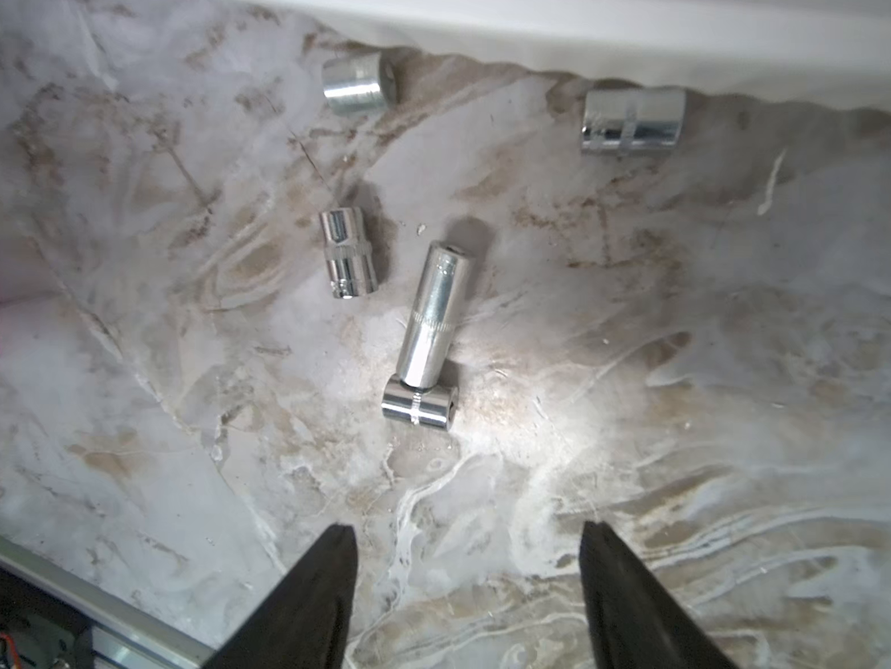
the sockets at (x=347, y=260) distance from fingertips (cm):
9.2
Fingers up or down in cam image for the white storage box at (x=582, y=7):
up
the white storage box at (x=582, y=7) left-right offset from the fingertips (cm; use signs: + is left):
-1.7
the white storage box at (x=582, y=7) offset from the fingertips along pointing direction (cm):
1.0
